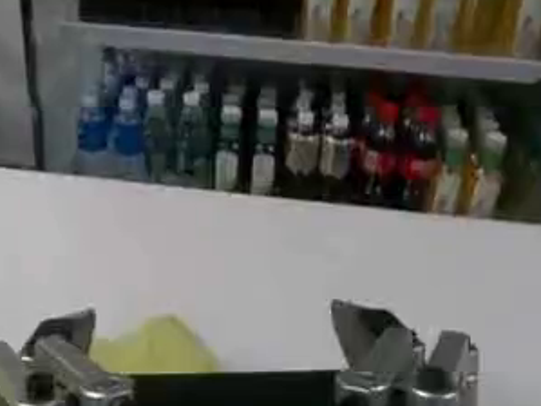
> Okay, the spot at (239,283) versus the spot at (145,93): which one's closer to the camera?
Closer: the spot at (239,283)
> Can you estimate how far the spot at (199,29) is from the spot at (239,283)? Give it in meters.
My estimate is 0.84 m.
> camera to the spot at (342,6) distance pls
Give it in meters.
Depth: 1.09 m.
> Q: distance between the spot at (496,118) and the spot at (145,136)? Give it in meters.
Around 0.72 m.
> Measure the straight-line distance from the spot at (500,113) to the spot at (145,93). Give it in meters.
Looks like 0.74 m.
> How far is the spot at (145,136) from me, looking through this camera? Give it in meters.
About 1.21 m.
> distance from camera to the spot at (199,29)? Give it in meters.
Around 1.10 m.
